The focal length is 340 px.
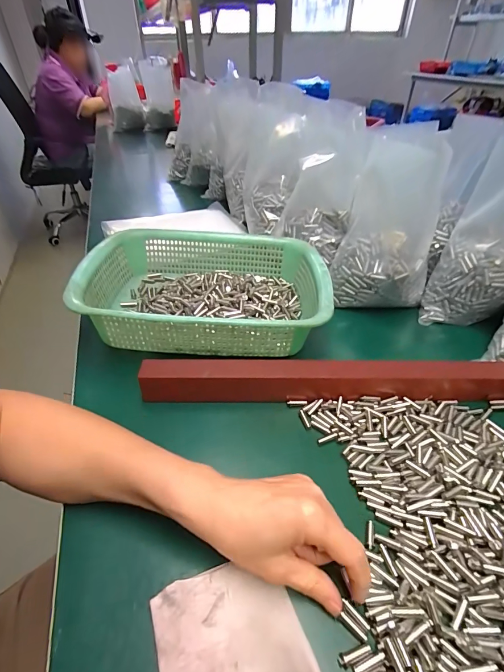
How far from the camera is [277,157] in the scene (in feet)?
2.045

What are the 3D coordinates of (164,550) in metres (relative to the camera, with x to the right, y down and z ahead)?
(-0.065, 0.160, 0.256)

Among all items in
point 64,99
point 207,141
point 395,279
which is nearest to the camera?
point 395,279

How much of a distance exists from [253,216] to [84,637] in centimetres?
60.2

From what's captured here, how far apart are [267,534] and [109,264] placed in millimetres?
381

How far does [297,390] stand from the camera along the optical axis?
357 millimetres

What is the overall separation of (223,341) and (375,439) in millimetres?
184

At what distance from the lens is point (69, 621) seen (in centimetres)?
22.0

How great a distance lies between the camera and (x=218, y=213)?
0.709 meters

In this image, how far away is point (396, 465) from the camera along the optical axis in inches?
11.93

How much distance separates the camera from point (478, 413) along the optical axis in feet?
1.162

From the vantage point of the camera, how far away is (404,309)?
0.500m

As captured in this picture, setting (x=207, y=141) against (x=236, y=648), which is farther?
(x=207, y=141)

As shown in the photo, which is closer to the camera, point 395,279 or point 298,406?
point 298,406

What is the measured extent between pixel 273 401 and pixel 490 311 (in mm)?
320

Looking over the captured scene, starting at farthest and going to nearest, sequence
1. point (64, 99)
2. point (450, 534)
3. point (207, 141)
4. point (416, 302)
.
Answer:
point (64, 99) > point (207, 141) > point (416, 302) > point (450, 534)

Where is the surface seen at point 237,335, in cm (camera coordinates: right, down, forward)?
(-1.6, 0.0, 37.4)

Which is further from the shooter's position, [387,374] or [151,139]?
[151,139]

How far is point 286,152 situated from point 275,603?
63.7 cm

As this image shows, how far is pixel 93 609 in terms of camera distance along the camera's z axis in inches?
8.88

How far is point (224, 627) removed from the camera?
0.713 feet

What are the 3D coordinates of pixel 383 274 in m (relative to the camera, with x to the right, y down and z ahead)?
(0.170, -0.079, 0.441)

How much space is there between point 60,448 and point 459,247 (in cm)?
50.3
